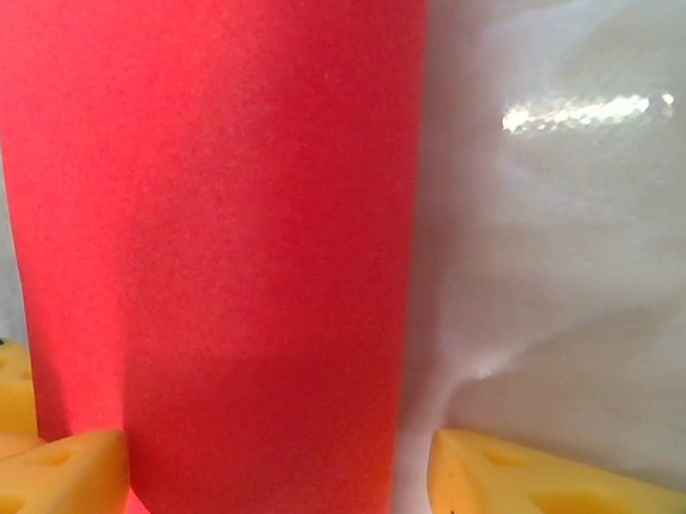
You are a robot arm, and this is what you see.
Along the gripper frame's vertical axis, how far is the red paper sheet at (208,60) from where the gripper points, in cm? Reply in plain English.

The up/down move of the end effector in its own frame that lines it up with the red paper sheet at (208,60) is 6 cm up.

Tell me how far into the scene the red paper sheet at (208,60) sits, measured from the camera. (in cm) Reply in plain English.

The picture puts the red paper sheet at (208,60) at a depth of 7 cm.

